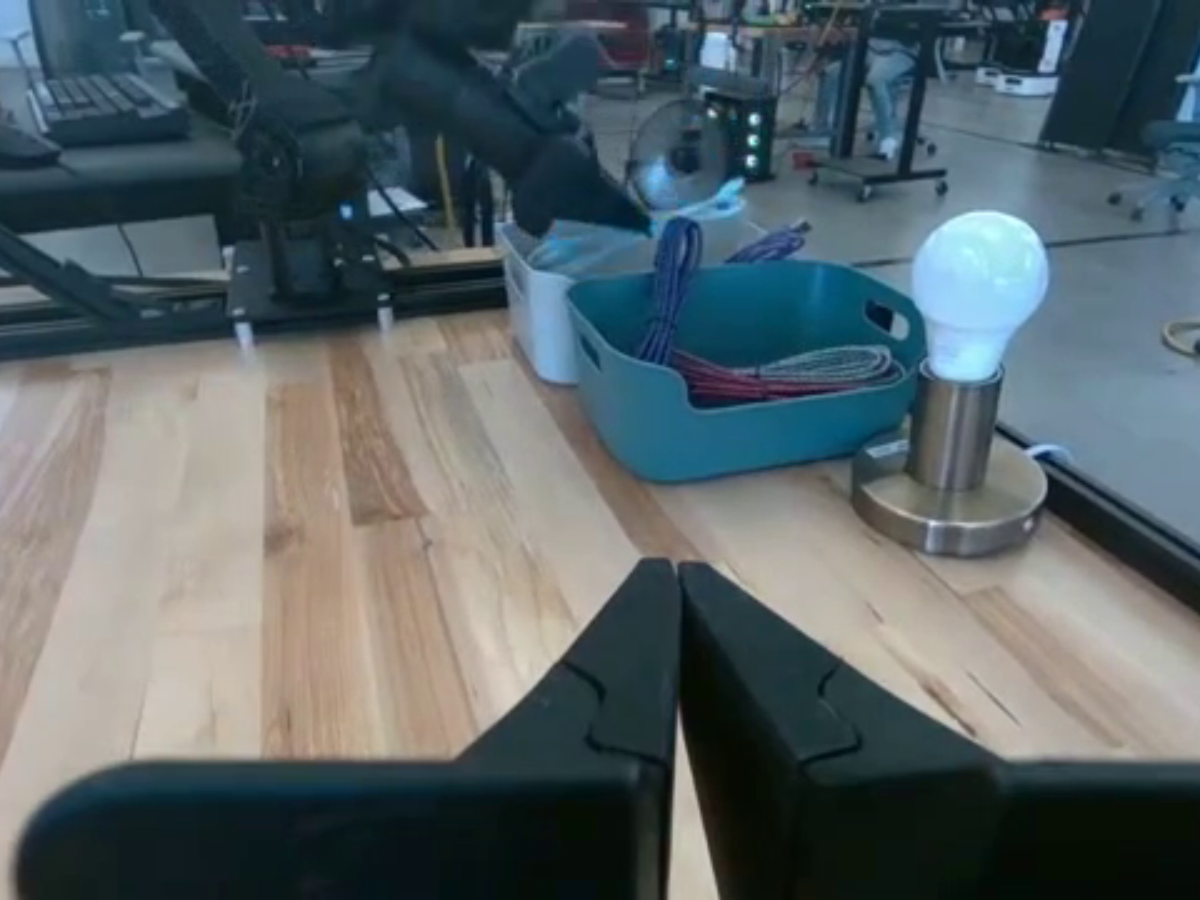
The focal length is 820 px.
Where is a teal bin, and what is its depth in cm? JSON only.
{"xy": [773, 311], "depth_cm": 55.8}
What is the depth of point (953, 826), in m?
0.040
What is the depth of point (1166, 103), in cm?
450.4
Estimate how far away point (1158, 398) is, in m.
2.560
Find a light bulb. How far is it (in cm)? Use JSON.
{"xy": [983, 253], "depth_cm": 35.5}
